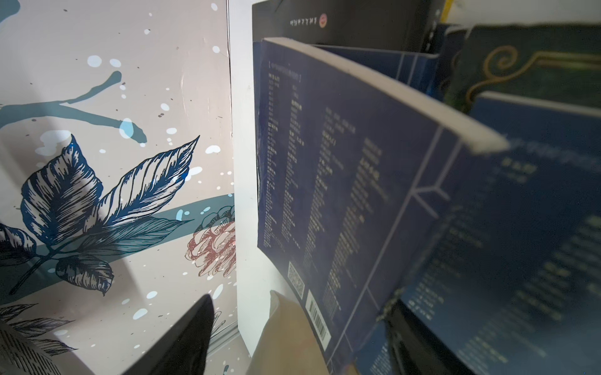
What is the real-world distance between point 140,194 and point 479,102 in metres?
0.475

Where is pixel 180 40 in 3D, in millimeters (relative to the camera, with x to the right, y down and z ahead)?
(-172, -195, 303)

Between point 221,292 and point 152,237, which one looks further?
point 221,292

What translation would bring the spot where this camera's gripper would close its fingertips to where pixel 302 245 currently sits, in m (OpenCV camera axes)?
(0.002, -0.011, 0.053)

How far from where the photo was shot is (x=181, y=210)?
452mm

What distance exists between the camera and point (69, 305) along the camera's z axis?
0.414m

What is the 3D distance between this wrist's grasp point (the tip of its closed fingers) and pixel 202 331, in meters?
0.041

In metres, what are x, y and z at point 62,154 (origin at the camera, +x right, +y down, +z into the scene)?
(-0.332, -0.040, 0.295)

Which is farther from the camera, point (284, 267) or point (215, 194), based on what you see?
point (215, 194)

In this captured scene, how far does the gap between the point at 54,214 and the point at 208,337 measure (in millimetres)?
412

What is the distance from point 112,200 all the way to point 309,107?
0.424 m

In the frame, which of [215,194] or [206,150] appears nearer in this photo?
[206,150]

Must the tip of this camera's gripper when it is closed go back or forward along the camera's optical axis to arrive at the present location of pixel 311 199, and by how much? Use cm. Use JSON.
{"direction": "forward", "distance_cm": 2.5}

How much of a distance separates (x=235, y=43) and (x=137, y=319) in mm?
653

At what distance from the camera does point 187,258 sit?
53.4cm

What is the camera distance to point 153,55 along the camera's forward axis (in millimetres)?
296

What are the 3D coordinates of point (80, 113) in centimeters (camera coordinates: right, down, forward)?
(-29.5, -8.9, 28.3)

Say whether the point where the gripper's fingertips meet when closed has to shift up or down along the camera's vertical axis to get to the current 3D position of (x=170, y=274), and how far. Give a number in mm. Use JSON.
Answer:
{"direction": "down", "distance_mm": 159}

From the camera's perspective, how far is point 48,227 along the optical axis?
330 mm

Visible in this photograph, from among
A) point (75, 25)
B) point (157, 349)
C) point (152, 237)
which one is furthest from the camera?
point (152, 237)

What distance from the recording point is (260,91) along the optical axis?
0.141m

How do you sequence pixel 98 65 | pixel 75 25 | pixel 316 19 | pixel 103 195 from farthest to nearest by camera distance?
pixel 103 195 > pixel 98 65 > pixel 75 25 > pixel 316 19

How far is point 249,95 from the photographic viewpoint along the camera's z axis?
0.290 metres

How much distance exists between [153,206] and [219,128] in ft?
0.636

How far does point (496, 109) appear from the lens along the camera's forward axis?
6.4 cm

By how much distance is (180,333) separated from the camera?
70 mm

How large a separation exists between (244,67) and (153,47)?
0.440ft
